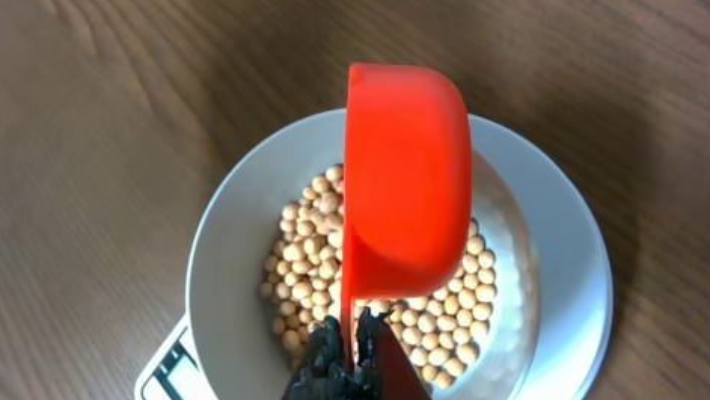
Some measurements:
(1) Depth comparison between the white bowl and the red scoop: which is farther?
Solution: white bowl
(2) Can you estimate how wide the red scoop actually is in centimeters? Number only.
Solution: 2.6
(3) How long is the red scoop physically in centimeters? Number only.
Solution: 5.3
